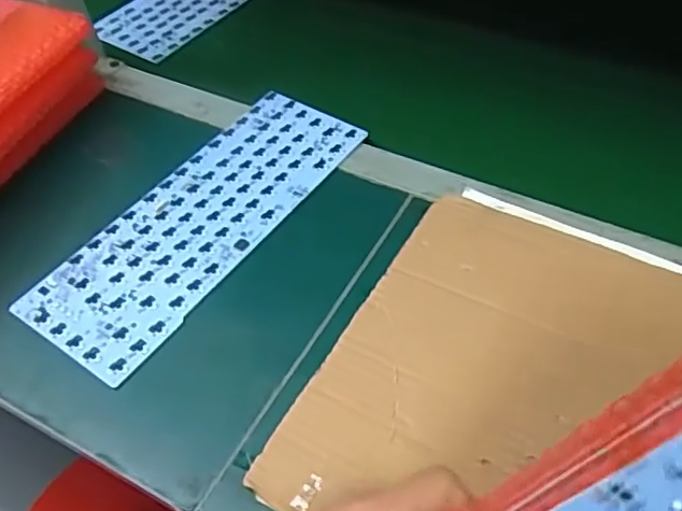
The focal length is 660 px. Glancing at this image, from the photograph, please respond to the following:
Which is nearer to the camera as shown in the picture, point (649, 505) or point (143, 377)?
point (649, 505)

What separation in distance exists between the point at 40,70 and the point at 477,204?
15.67 inches

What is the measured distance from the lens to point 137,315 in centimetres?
50.8

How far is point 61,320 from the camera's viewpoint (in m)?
0.51

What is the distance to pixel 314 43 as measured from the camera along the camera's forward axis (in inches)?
33.84

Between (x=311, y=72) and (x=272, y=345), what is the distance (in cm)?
49.3

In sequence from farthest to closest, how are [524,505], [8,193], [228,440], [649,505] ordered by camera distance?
[8,193] → [228,440] → [524,505] → [649,505]

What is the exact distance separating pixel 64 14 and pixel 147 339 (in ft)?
1.11

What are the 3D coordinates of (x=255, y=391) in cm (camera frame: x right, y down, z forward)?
(-5.8, 9.3, 45.6)

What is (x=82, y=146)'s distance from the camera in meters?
0.65

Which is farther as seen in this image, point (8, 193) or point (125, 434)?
point (8, 193)

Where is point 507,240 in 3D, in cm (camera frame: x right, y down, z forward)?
(13.2, -1.2, 51.8)

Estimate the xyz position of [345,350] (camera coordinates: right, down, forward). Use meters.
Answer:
(0.004, 0.067, 0.469)

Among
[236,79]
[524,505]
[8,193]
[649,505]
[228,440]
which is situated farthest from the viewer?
[236,79]

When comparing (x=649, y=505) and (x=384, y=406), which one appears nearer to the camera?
(x=649, y=505)

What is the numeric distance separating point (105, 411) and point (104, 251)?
14.5 centimetres

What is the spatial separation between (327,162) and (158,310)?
19.7 centimetres

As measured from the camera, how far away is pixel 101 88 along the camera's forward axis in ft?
2.23

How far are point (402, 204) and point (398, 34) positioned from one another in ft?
1.36

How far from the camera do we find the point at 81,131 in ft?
2.16

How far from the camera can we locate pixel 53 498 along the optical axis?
99.3cm

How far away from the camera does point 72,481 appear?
0.99 meters

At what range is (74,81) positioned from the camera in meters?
0.64
